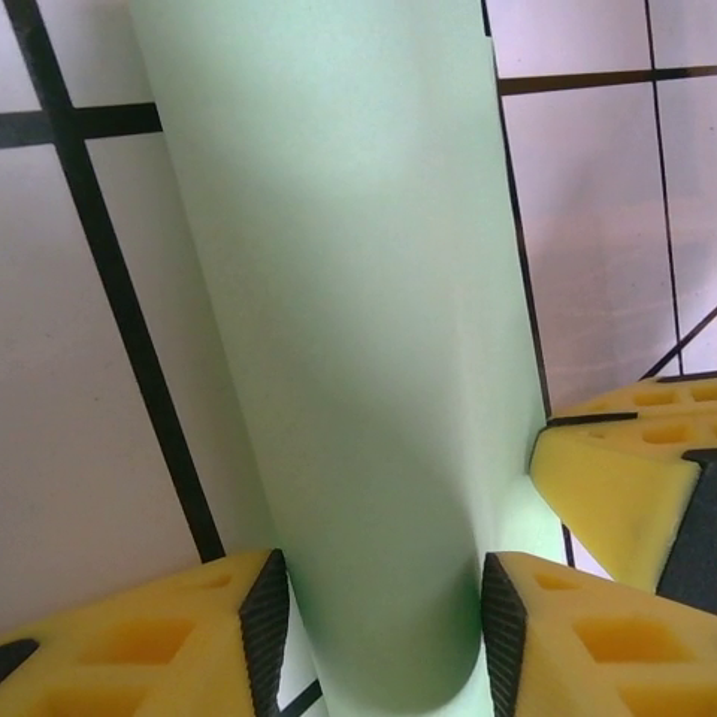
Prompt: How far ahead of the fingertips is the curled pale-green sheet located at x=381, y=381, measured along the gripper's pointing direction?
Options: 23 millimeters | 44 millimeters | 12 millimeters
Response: 12 millimeters

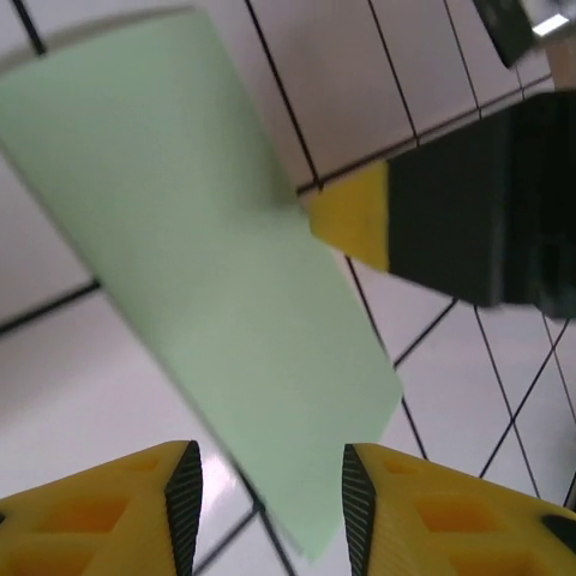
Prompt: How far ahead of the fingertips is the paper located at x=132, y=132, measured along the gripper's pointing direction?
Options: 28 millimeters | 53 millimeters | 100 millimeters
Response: 100 millimeters

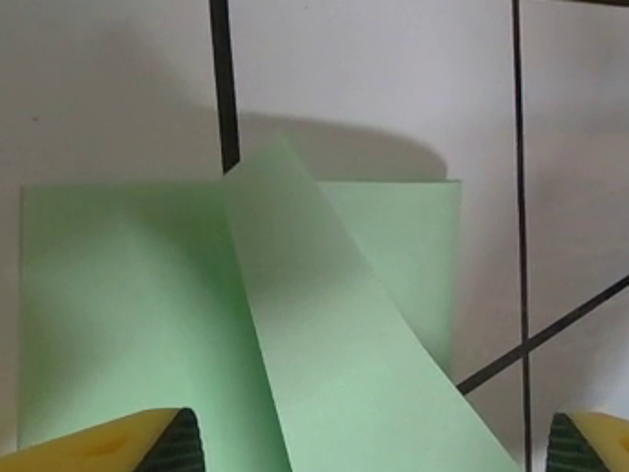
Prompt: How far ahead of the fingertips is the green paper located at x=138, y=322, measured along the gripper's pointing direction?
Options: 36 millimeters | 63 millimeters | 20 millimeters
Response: 20 millimeters

